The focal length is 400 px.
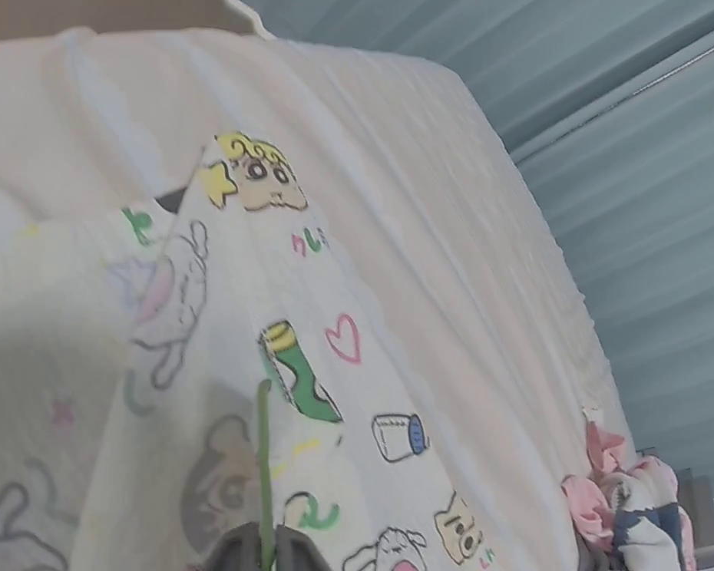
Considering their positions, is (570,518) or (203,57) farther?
(570,518)

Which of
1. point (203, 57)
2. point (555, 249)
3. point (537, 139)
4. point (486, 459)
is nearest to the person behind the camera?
point (203, 57)

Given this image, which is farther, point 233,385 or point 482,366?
point 482,366

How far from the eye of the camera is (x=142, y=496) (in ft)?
0.275

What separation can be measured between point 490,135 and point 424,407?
0.764 meters

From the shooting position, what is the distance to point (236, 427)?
0.117 metres

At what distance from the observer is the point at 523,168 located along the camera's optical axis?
45.30 inches

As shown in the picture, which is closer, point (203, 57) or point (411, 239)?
point (203, 57)

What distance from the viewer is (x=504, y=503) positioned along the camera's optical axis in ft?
0.794

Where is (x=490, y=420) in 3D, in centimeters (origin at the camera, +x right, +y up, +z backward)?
(9.6, -9.1, -26.7)

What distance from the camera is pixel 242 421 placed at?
0.119 metres

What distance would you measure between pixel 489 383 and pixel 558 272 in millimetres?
595

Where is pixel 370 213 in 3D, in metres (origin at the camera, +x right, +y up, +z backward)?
(0.009, 0.046, -0.255)

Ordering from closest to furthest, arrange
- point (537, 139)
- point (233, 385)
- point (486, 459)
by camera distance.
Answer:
point (233, 385) → point (486, 459) → point (537, 139)

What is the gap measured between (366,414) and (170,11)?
4.001ft

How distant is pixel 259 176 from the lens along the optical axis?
0.180 m

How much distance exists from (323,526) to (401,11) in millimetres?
1311

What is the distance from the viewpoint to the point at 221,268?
0.143 m

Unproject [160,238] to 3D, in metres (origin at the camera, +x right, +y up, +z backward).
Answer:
(-0.068, 0.018, -0.128)

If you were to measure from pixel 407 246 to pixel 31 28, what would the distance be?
0.882 meters

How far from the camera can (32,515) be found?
2.37 inches

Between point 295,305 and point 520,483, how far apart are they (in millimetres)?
232

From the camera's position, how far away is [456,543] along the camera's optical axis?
0.185m
